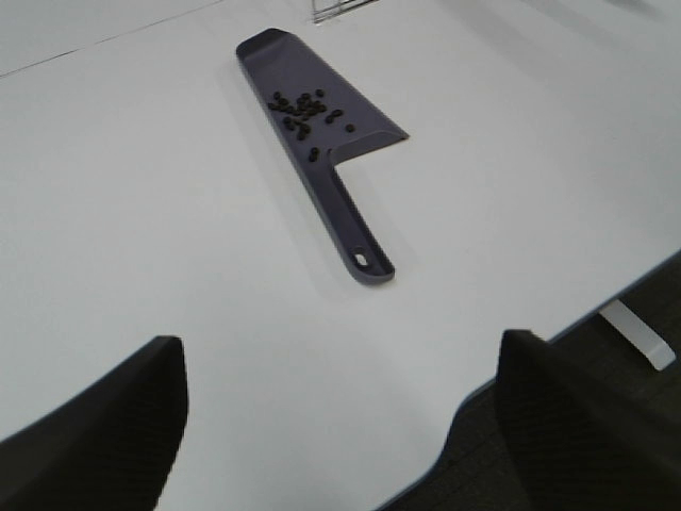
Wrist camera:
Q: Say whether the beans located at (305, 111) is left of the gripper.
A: Yep
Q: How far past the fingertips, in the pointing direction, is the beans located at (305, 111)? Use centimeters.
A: 40.3
